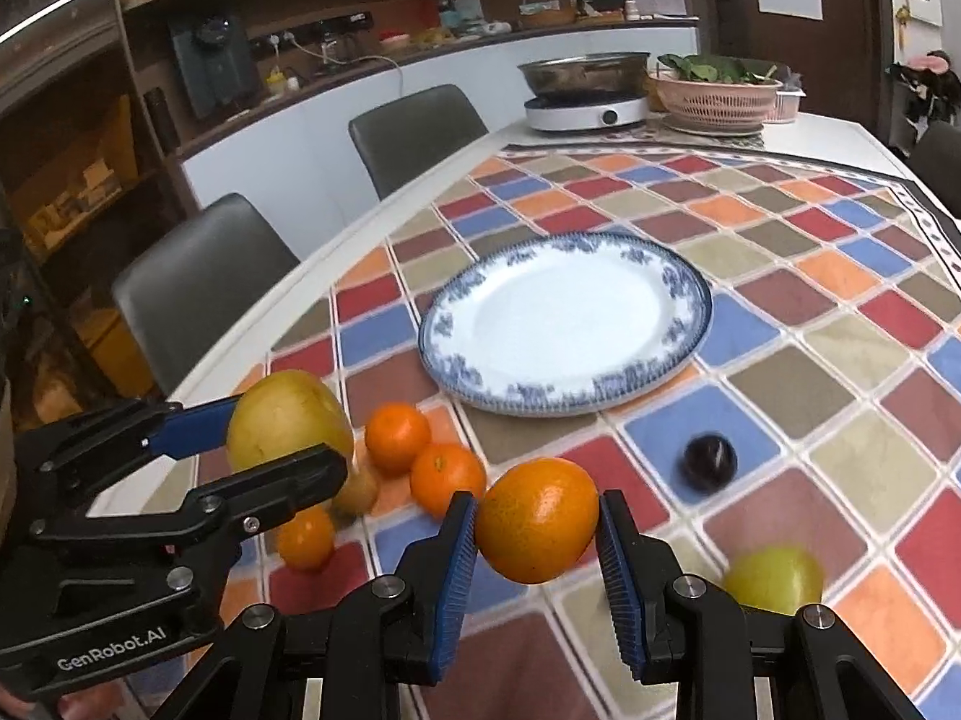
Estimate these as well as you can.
Operator: To protect a centred gripper from the yellow fruit at (287, 412), on which side should a bumper pad go, right or left?
Robot: left
Operator: Would the camera flash's light be weaker by the time it reached the dark fruit at (708, 458) than at the small orange at (536, 523)?
Robot: yes
Operator: Slicing the image top to bottom at a point between the small orange at (536, 523) and the yellow fruit at (287, 412), would the small orange at (536, 523) be in the right or left half?
Robot: right
Operator: Suppose wrapping paper unrolled sideways across the frame reached the dark fruit at (708, 458) first and the small orange at (536, 523) second. Which edge, right or left, did it start at?
Robot: right
Operator: Looking from the bottom of the picture upward, is the small orange at (536, 523) seen later than the yellow fruit at (287, 412)?
Robot: no
